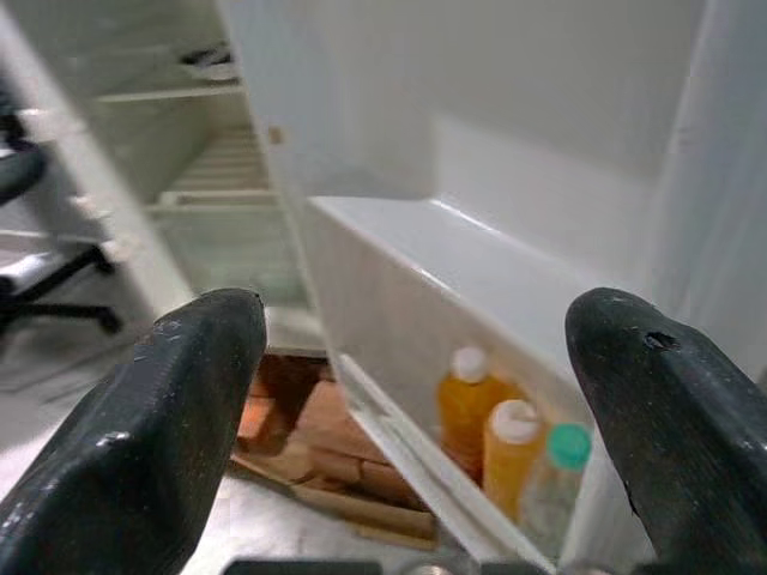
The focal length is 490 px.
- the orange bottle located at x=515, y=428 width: 4 cm.
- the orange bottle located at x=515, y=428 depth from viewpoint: 42 cm.
